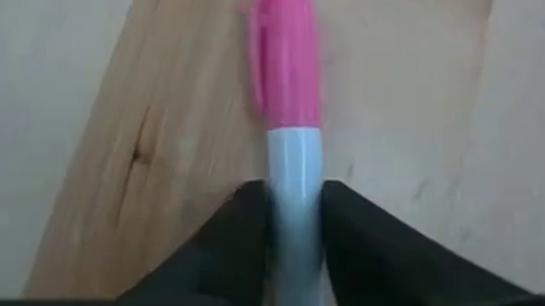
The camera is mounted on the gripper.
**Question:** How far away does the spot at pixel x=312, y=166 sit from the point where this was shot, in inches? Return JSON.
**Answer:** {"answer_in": 3.8}

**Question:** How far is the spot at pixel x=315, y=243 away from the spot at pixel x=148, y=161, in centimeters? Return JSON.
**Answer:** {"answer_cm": 3.8}

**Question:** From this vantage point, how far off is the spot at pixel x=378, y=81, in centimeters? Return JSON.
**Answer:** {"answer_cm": 11.2}

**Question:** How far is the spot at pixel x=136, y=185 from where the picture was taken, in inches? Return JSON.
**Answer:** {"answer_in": 3.9}

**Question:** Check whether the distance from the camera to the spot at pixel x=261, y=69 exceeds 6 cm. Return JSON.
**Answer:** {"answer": true}

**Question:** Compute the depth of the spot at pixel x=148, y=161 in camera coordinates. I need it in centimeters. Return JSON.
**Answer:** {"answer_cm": 10.0}

